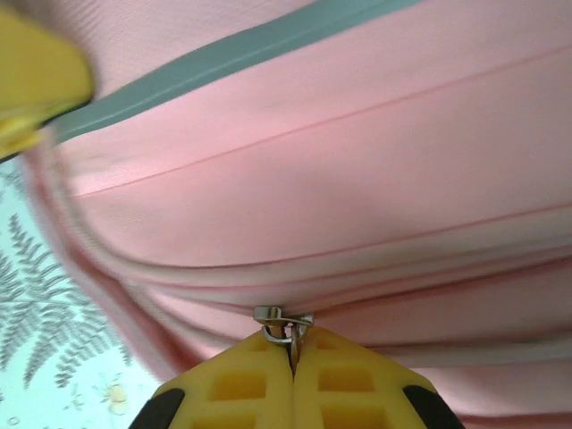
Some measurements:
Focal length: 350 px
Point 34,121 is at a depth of 0.102 meters.
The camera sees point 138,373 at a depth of 0.195 meters.
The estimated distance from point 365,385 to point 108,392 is 0.188 meters.
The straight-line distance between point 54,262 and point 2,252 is 0.036 meters.
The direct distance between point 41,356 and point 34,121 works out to 0.167 meters.
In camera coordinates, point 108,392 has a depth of 0.198 meters.
